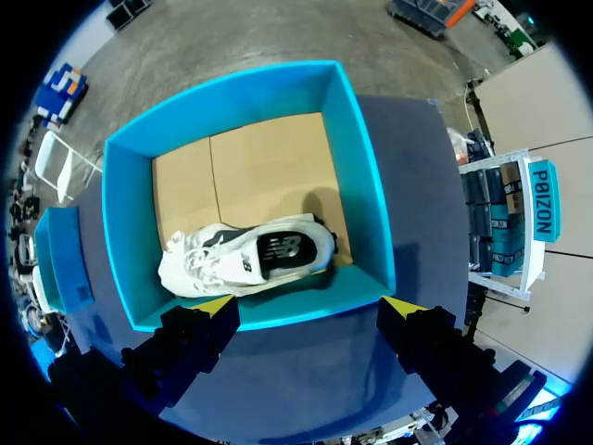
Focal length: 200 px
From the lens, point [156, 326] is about 18.4 cm away.
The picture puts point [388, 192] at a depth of 34.1 cm.
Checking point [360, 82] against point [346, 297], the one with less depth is point [346, 297].
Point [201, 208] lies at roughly 30.7 cm from the camera.
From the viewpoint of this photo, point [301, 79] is 20.9 cm away.
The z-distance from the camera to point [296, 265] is 26.7 cm.
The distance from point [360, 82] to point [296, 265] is 141.4 cm.
